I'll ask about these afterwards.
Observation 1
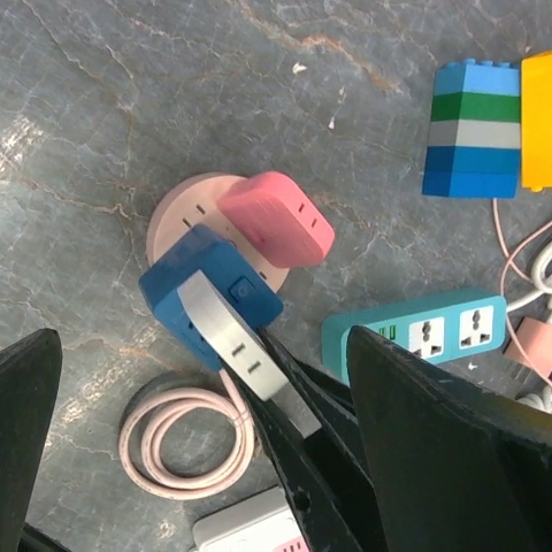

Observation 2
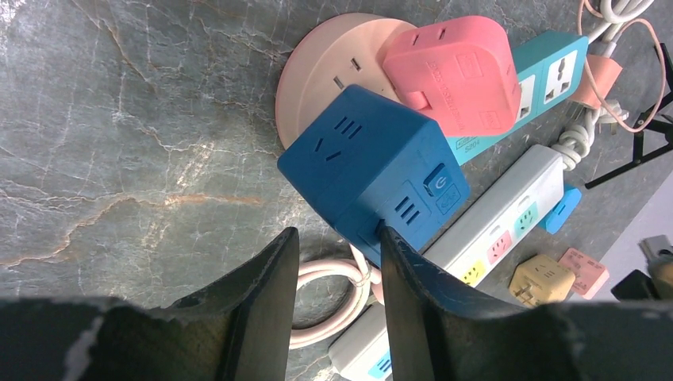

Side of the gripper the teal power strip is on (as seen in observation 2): right
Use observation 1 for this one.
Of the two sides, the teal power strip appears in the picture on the right.
